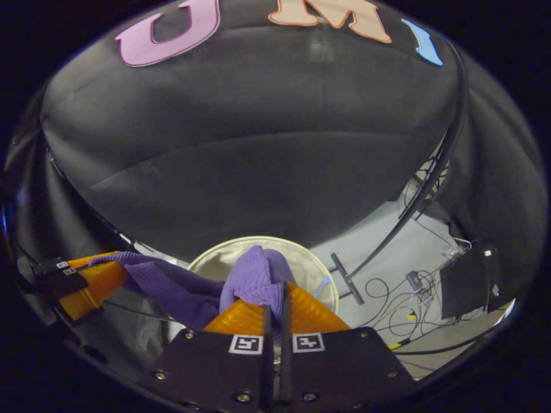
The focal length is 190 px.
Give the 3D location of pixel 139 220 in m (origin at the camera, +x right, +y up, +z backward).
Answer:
(-0.442, -0.048, -0.477)

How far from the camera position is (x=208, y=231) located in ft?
1.974

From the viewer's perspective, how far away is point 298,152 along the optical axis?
1.509ft

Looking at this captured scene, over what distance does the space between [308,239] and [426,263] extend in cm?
72.5

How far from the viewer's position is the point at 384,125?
1.395ft

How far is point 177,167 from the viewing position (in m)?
0.413

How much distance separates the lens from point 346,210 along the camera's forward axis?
711 millimetres

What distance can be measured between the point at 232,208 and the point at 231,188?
0.084 metres

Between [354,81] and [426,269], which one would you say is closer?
[354,81]

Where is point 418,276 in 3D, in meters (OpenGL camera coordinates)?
(0.759, -0.411, -0.680)

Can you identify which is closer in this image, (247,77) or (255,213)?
(247,77)

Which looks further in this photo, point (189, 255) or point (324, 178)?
point (189, 255)

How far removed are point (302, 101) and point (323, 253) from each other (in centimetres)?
81.0

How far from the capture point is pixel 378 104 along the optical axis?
0.371m

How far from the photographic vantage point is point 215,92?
1.028ft

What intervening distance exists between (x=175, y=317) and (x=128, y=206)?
49.0 centimetres

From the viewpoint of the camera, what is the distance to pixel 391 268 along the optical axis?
2.513 ft
